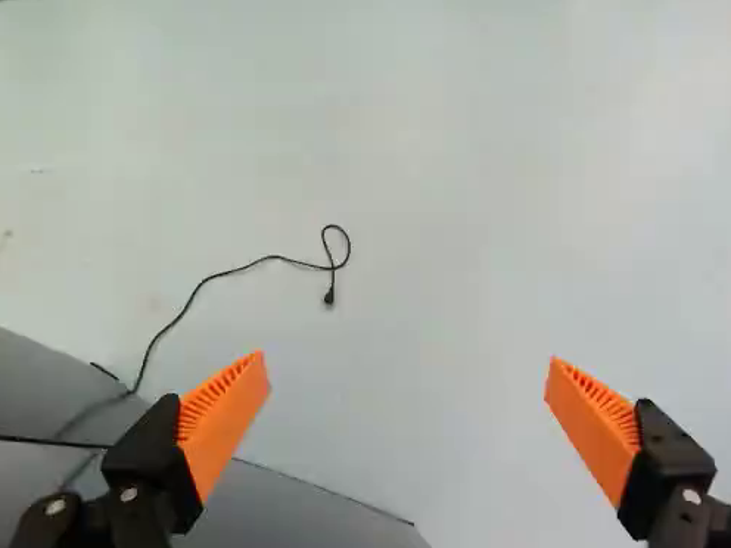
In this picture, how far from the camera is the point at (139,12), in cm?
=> 172.5 cm
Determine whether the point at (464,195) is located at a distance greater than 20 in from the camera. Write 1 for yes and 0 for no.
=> 1
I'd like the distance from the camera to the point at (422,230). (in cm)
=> 117.8 cm
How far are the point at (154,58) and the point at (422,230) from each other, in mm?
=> 1322 mm
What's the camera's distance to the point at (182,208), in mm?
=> 1203 mm
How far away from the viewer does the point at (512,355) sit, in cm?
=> 97.1 cm
